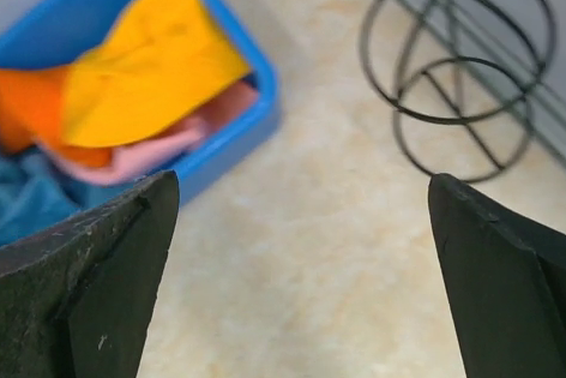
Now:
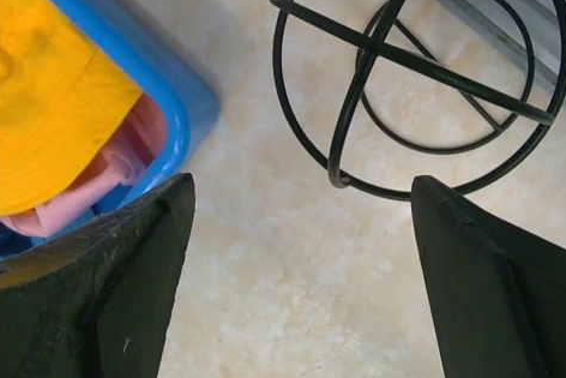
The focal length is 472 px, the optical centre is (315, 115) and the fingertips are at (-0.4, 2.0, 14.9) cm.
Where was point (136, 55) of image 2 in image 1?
[252, 40]
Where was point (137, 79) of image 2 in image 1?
[248, 55]
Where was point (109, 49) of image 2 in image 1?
[234, 33]
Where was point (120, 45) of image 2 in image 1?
[241, 34]
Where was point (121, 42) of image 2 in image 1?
[244, 30]
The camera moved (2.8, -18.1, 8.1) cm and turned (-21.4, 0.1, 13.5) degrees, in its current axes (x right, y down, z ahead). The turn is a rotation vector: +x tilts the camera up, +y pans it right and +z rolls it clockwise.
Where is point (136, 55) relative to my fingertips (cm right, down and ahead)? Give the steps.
Match in image 1: (252, 40)
Lens distortion: small
Without the rotation = (252, 40) rotated by (21.4, -0.1, -13.5) degrees = (202, -140)
Disparity in y = -140 - 55 = -195 px
Pixels from centre = -140 - 115 = -255 px
Depth = (focal length × move down - pixels from centre × move ahead) / disparity = (472 × (-18.1) - (-255) × 8.1) / (-195) = (-8543.2 - (-2065.5)) / (-195) = -6477.7 / (-195) = 33.2 cm
Right of the camera = (x - centre x) × depth / focal length = (136 - 315) × 33.2 / 472 = -12.6 cm
Down from the camera = (y - centre y) × depth / focal length = (55 - 115) × 33.2 / 472 = -4.2 cm
From the fingertips = (right, down, depth) - fingertips = (-12.6, -4.2, 33.2) - (-0.4, 2.0, 14.9) = (-12.2, -6.2, 18.3) cm
Between the fingers? no
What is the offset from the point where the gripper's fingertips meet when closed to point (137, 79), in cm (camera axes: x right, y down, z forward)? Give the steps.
Match in image 1: (248, 55)
Lens distortion: small
Without the rotation = (248, 55) rotated by (21.4, -0.1, -13.5) degrees = (203, -120)
Disparity in y = -120 - 79 = -199 px
Pixels from centre = -120 - 115 = -235 px
Depth = (focal length × move down - pixels from centre × move ahead) / disparity = (472 × (-18.1) - (-235) × 8.1) / (-199) = (-8543.2 - (-1903.5)) / (-199) = -6639.7 / (-199) = 33.4 cm
Right of the camera = (x - centre x) × depth / focal length = (137 - 315) × 33.4 / 472 = -12.6 cm
Down from the camera = (y - centre y) × depth / focal length = (79 - 115) × 33.4 / 472 = -2.5 cm
From the fingertips = (right, down, depth) - fingertips = (-12.6, -2.5, 33.4) - (-0.4, 2.0, 14.9) = (-12.2, -4.5, 18.5) cm
Between the fingers? no
